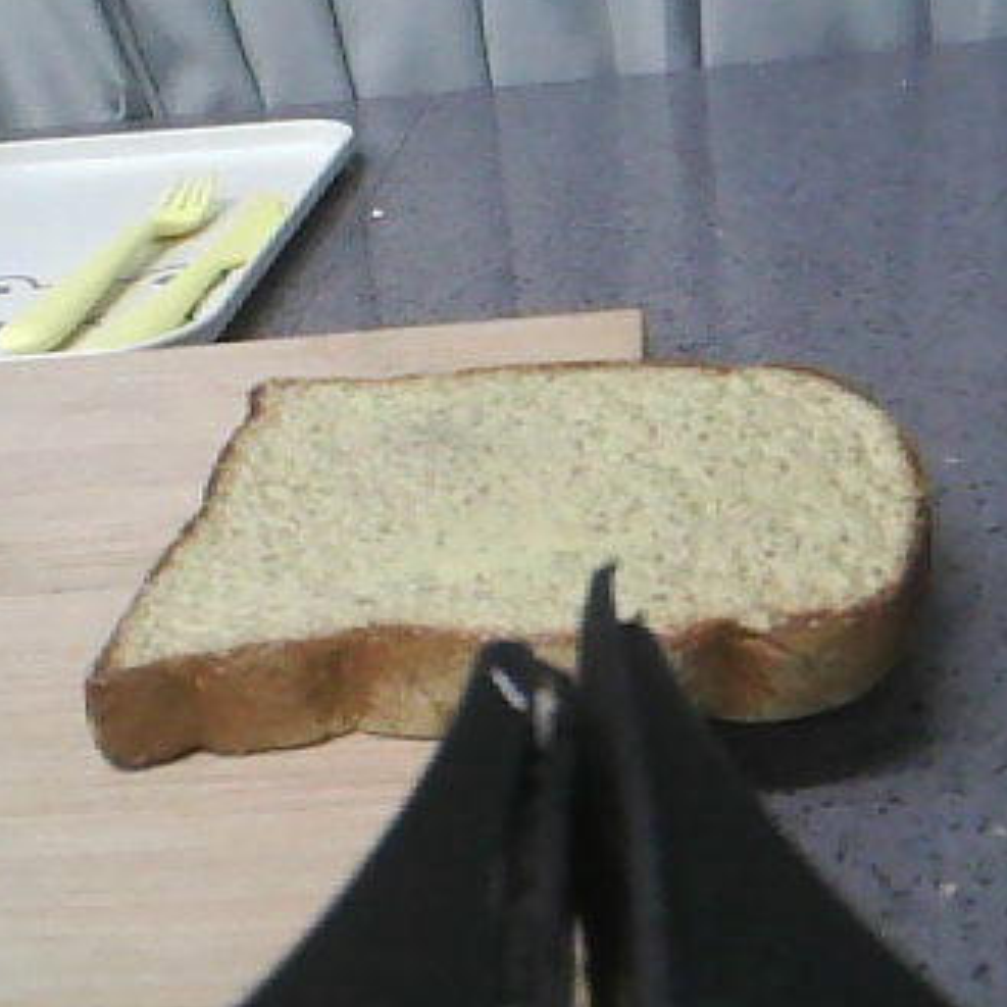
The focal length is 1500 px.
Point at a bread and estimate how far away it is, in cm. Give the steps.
Pixel: (552, 524)
Opposite edges: (145, 578), (929, 522)
Size in the image = sqrt((929 - 145)^2 + (578 - 522)^2) = 786 px
Real size ≈ 14.0 cm
Distance from the camera = focal length * real size / size in the image = 1500 * 14.0 / 786 = 26.7 cm
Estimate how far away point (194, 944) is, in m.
0.212
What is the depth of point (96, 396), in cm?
40.0
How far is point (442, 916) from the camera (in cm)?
7.6
